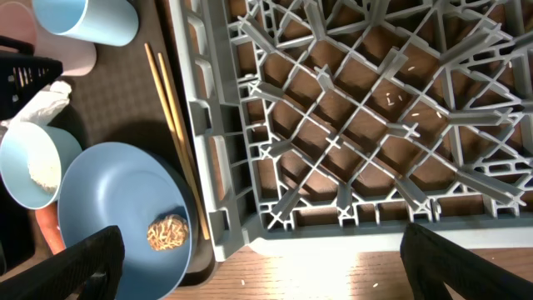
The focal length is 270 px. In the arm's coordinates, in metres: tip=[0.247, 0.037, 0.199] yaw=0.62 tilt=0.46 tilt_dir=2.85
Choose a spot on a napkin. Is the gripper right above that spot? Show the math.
Napkin: at (46, 100)
Spot straight below the gripper: (319, 170)
Offset right in the picture ≈ -0.377 m
Offset up in the picture ≈ 0.083 m
Picture right, in the arm's axes = (cos(yaw), sin(yaw)) = (cos(0.62), sin(0.62)) = (0.814, 0.581)
Picture up, in the arm's axes = (-sin(yaw), cos(yaw)) = (-0.581, 0.814)
Move = offset right · picture right + offset up · picture up = -0.377 · (0.814, 0.581) + 0.083 · (-0.581, 0.814) = (-0.355, -0.151) m
New position = tip + move = (0.247, 0.037) + (-0.355, -0.151) = (-0.108, -0.114) m
Distance to move = √((-0.355)² + (-0.151)²) = 0.386 m
Lined up (within 0.02 m)? 0.386 ≥ 0.02, so no
